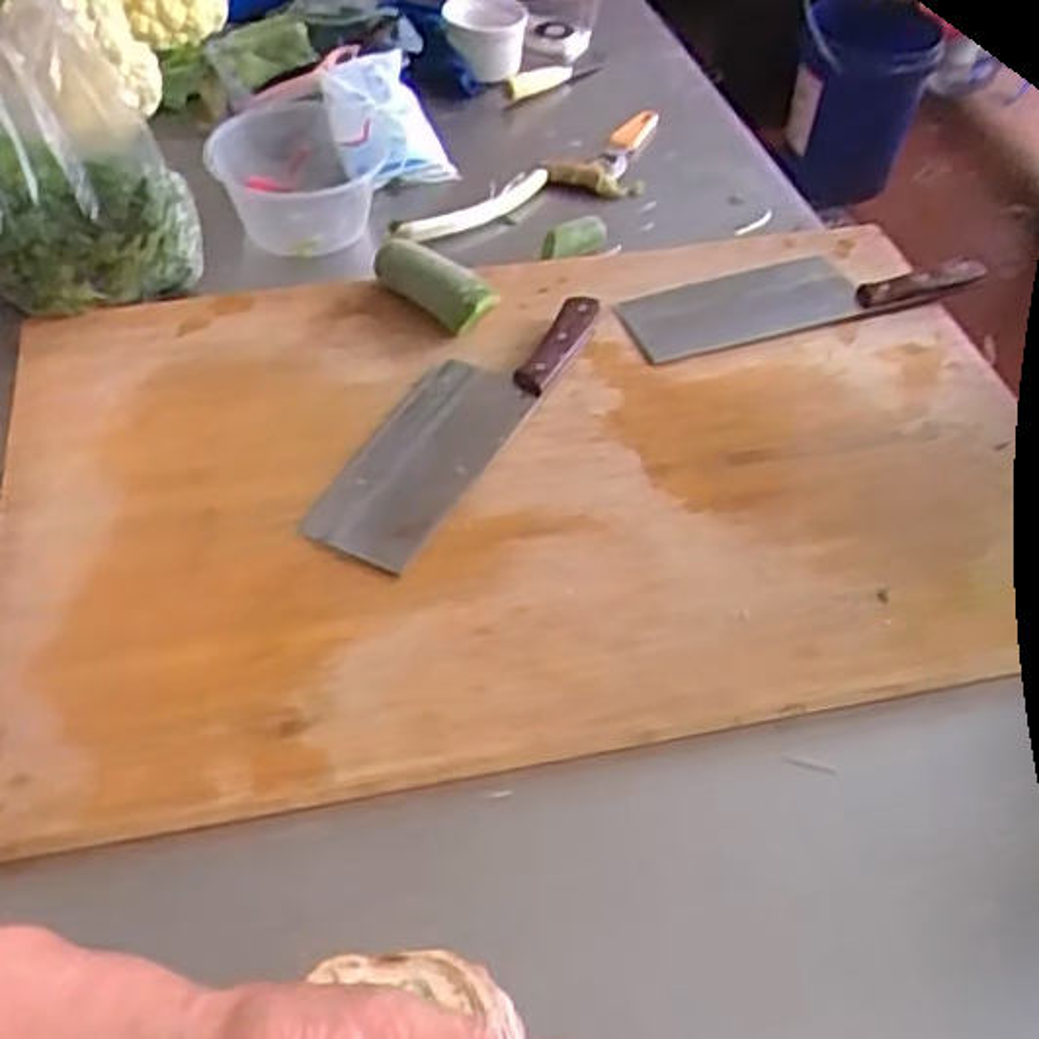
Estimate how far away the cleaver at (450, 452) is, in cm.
85.7
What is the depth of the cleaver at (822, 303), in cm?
98.1
